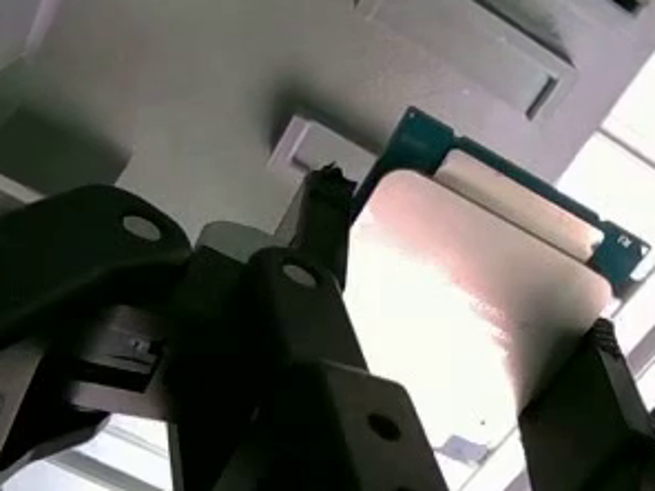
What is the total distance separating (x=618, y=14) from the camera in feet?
0.683

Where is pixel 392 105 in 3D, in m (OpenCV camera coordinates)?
(0.018, -0.038, 0.244)

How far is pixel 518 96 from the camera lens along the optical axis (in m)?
0.234

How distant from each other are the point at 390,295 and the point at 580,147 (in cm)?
12.7

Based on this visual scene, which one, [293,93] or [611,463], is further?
[293,93]

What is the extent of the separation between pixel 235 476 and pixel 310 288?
2.7cm

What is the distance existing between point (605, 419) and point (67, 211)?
0.083 meters

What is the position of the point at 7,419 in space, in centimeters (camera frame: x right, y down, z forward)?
(-3.6, 2.0, 9.9)

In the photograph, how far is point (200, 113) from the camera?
9.78 inches

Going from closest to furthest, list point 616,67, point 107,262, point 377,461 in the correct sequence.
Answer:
point 377,461, point 107,262, point 616,67

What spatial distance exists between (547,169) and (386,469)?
0.183 m

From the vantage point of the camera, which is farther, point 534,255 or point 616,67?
point 616,67

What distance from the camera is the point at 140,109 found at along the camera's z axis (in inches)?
9.80

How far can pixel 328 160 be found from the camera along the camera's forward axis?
0.795ft

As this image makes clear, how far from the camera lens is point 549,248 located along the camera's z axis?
140 millimetres

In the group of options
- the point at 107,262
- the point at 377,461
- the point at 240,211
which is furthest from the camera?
the point at 240,211

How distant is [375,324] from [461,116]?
0.116 m

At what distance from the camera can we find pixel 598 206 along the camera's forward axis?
261mm

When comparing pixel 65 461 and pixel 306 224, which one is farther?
pixel 65 461

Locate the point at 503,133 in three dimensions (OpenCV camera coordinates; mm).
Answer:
(49, -30, 244)

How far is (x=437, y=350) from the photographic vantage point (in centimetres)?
14.4

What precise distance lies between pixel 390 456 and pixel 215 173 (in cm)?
18.1

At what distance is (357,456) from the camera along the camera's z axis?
0.263 feet
